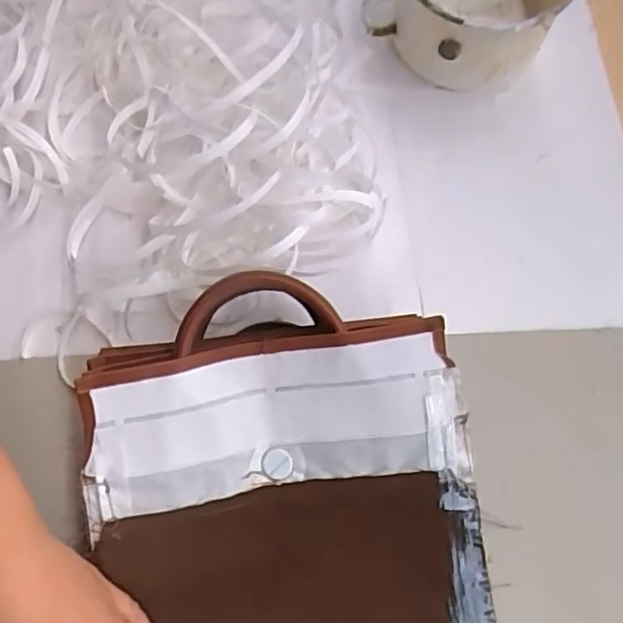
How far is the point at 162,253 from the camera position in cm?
44.9

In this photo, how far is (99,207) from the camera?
493 mm

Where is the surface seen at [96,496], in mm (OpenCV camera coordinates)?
(-134, 115, 370)

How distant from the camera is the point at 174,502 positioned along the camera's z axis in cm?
37.8

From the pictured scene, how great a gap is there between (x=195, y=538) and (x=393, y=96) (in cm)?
39.2

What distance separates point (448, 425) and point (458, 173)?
0.801 ft

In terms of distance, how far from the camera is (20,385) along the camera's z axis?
0.446 metres

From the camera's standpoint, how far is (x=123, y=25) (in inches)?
19.99

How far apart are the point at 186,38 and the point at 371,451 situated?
1.201ft

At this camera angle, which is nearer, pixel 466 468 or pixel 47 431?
pixel 466 468

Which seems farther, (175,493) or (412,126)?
(412,126)

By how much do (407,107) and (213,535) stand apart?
1.257 ft

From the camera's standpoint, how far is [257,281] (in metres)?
0.370

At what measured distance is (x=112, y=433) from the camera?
1.198 ft

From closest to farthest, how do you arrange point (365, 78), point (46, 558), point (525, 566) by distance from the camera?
1. point (46, 558)
2. point (525, 566)
3. point (365, 78)

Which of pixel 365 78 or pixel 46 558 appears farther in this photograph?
pixel 365 78

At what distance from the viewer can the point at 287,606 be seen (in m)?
0.389

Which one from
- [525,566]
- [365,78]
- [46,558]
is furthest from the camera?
[365,78]

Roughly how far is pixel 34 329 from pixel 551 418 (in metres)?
0.404

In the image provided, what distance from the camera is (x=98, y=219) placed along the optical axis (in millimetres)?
496

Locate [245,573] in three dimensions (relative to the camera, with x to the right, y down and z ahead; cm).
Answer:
(-4.3, 16.9, 38.9)

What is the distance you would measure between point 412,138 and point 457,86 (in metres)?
0.064

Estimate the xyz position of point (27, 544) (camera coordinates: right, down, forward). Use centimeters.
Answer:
(-15.0, 12.2, 31.4)
